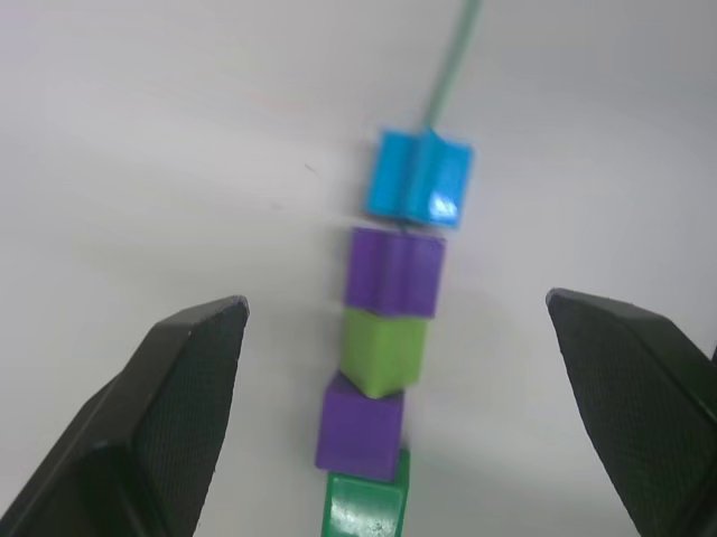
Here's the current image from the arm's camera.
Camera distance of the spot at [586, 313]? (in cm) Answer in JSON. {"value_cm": 8.7}
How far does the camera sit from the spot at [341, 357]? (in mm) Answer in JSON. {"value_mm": 175}
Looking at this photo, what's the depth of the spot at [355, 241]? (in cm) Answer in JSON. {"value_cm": 15.9}
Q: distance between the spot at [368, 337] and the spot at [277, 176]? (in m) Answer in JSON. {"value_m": 0.082}
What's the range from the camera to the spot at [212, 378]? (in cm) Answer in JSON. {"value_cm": 8.1}
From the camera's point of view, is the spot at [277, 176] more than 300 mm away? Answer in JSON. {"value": false}
